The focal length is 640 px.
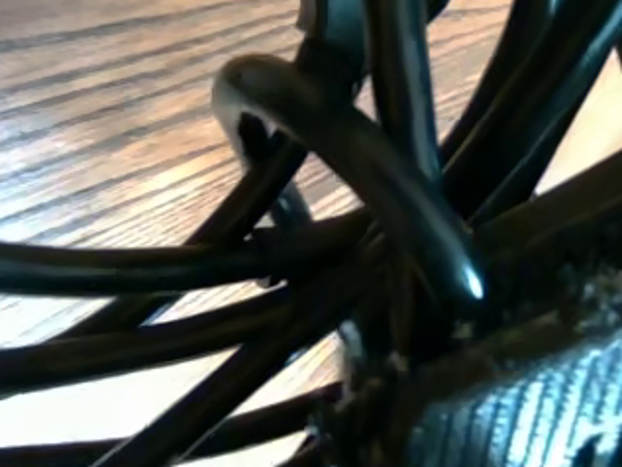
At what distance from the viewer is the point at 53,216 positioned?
11.7cm

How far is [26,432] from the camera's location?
5.58 inches

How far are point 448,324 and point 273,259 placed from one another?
2.8cm

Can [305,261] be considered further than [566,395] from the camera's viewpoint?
Yes

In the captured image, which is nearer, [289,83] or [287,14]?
[289,83]

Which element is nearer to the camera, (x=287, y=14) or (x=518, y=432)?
(x=518, y=432)

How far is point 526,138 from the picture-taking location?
64 mm

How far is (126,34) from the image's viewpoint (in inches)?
4.24

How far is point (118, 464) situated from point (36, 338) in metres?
0.058

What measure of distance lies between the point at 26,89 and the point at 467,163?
2.69 inches

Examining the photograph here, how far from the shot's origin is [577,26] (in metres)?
0.059

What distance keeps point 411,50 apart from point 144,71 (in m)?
0.069

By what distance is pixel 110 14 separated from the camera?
10.3cm

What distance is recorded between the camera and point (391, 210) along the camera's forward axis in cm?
5.4

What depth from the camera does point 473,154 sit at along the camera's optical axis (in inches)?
2.62

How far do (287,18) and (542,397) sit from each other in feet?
0.350

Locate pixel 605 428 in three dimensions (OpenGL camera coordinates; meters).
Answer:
(0.024, -0.016, -0.049)

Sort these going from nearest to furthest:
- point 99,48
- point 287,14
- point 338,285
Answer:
1. point 338,285
2. point 99,48
3. point 287,14

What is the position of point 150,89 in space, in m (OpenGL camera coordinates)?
(-0.028, 0.026, -0.117)

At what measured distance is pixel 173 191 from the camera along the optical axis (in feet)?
0.448

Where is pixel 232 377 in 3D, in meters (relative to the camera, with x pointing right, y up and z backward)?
(-0.009, -0.017, -0.077)

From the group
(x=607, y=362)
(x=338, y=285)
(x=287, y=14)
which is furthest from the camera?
(x=287, y=14)
